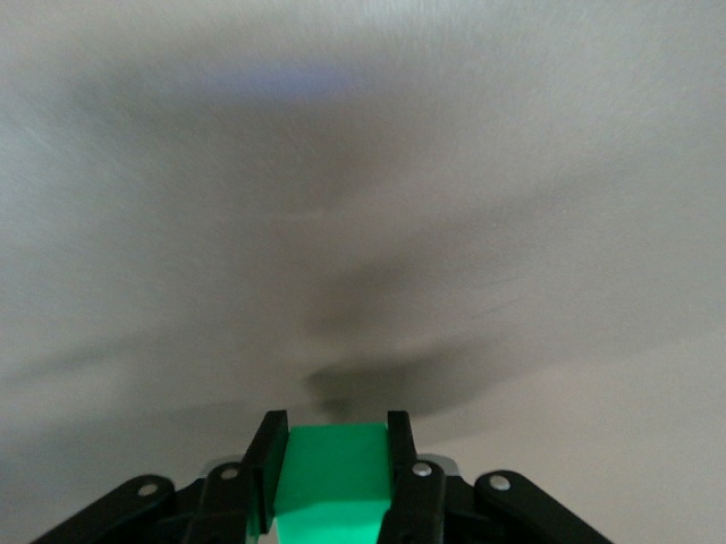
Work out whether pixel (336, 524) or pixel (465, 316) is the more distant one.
Pixel (465, 316)

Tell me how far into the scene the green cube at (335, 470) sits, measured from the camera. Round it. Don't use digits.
Thirteen centimetres

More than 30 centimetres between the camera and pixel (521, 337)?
No

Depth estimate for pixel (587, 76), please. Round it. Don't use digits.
Twelve centimetres

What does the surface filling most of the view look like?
Smooth, grey and slightly shiny

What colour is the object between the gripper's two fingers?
Green

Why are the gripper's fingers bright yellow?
The gripper's fingers are black, not yellow.

